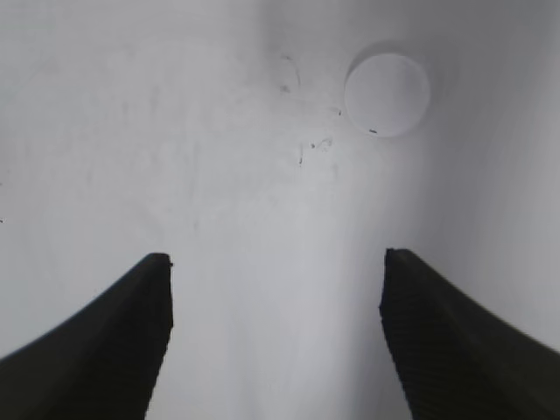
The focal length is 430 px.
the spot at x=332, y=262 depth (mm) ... 244
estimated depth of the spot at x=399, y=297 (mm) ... 106
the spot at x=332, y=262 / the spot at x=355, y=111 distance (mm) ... 87
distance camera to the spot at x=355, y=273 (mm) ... 244
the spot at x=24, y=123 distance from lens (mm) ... 248
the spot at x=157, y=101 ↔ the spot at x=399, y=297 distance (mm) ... 170
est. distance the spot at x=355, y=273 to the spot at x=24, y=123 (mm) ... 208
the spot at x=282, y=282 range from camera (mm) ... 256
